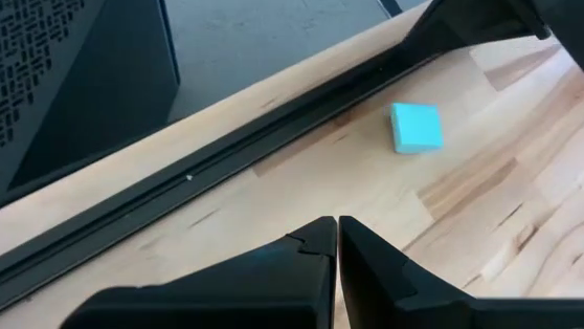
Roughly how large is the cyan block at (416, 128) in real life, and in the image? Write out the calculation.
True size ≈ 3.2 cm
Endpoints: (414, 105), (419, 152)
Size in the image = √((419 − 414)² + (152 − 105)²) = 47 px
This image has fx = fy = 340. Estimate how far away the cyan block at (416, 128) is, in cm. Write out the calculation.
Depth = focal length × true size ÷ size in the image = 340 × 3.2 ÷ 47 = 23.1 cm
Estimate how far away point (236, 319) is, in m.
0.035
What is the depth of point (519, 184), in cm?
25.2
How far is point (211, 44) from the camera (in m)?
1.095
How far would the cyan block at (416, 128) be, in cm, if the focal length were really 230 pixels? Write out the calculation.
Depth = focal length × true size ÷ size in the image = 230 × 3.2 ÷ 47 = 15.7 cm
